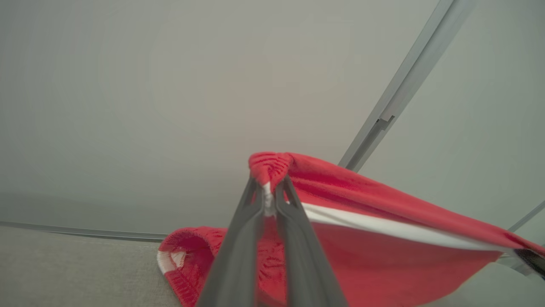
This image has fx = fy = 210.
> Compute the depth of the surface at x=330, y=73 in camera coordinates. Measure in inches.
14.0 in
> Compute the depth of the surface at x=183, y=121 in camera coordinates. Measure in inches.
13.7 in
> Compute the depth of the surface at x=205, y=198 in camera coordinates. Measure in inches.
17.8 in
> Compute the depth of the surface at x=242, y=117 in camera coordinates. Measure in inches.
14.4 in
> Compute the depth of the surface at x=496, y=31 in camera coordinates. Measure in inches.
14.1 in
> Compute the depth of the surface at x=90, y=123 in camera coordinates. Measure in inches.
12.5 in
